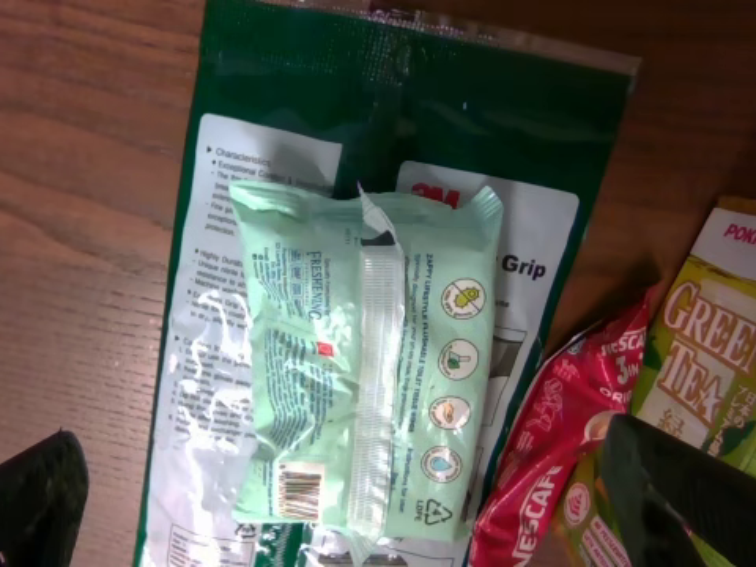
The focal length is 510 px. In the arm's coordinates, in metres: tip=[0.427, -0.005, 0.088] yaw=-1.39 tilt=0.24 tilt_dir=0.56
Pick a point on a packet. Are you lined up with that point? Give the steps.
Packet: pixel (580, 392)
Where the gripper would land: (351, 358)
Offset right in the picture ≈ 0.077 m
Offset up in the picture ≈ -0.018 m
Picture right, in the arm's axes = (cos(yaw), sin(yaw)) = (cos(-1.39), sin(-1.39)) = (0.180, -0.984)
Picture up, in the arm's axes = (-sin(yaw), cos(yaw)) = (0.984, 0.180)
Move = offset right × picture right + offset up × picture up = 0.077 × (0.180, -0.984) + (-0.018) × (0.984, 0.180) = (-0.004, -0.079) m
Goal = tip + move = (0.427, -0.005) + (-0.004, -0.079) = (0.423, -0.084) m
Length of the move = √((-0.004)² + (-0.079)²) = 0.079 m
Lined up (within 0.02 m)? 0.079 ≥ 0.02, so no
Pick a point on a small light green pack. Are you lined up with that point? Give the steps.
Small light green pack: pixel (370, 266)
Where the gripper would land: (351, 358)
Offset right in the picture ≈ 0.005 m
Offset up in the picture ≈ 0.029 m
Picture right, in the arm's axes = (cos(yaw), sin(yaw)) = (cos(-1.39), sin(-1.39)) = (0.180, -0.984)
Picture up, in the arm's axes = (-sin(yaw), cos(yaw)) = (0.984, 0.180)
Move = offset right × picture right + offset up × picture up = 0.005 × (0.180, -0.984) + 0.029 × (0.984, 0.180) = (0.029, 0.000) m
Goal = tip + move = (0.427, -0.005) + (0.029, 0.000) = (0.456, -0.005) m
Length of the move = √(0.029² + 0.000²) = 0.029 m
Lined up (within 0.02 m)? 0.029 ≥ 0.02, so no
